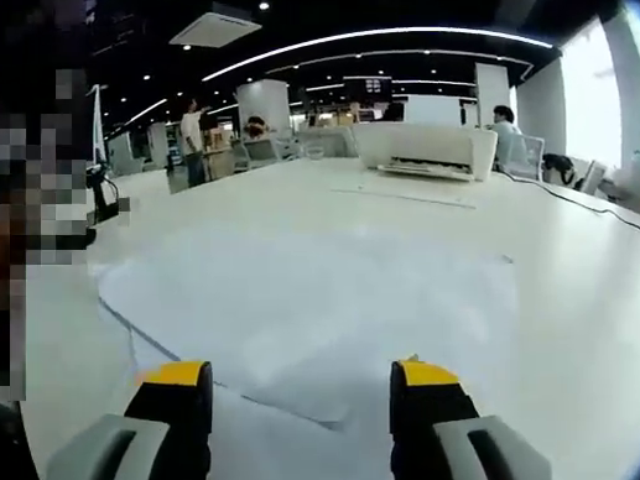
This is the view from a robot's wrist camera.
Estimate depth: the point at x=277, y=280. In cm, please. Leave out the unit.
21

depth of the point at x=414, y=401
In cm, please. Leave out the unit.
7

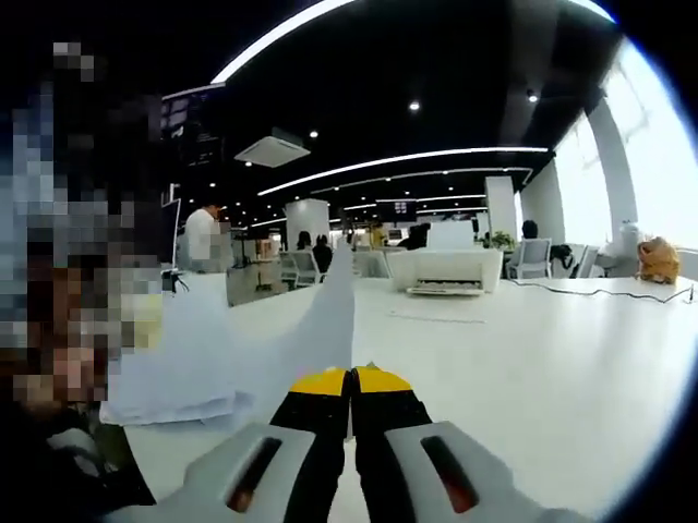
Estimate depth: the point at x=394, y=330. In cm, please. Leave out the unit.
46

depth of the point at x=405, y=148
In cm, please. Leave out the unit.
378

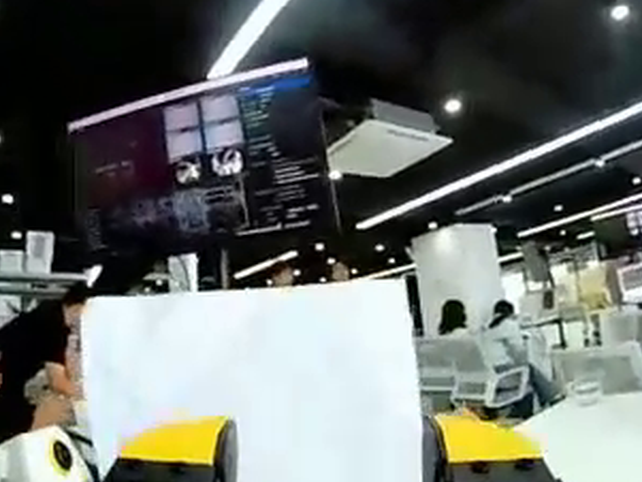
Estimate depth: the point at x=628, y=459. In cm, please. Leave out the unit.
56

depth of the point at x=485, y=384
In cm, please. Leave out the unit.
295

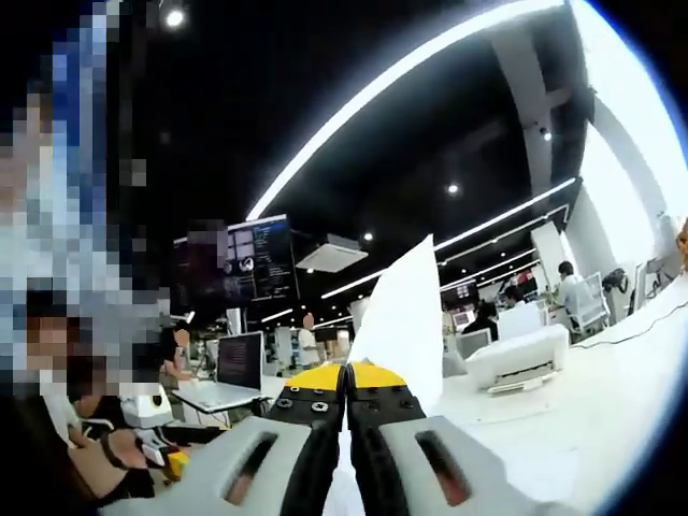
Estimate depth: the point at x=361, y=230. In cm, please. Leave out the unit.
370

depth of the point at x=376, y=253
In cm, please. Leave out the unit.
451

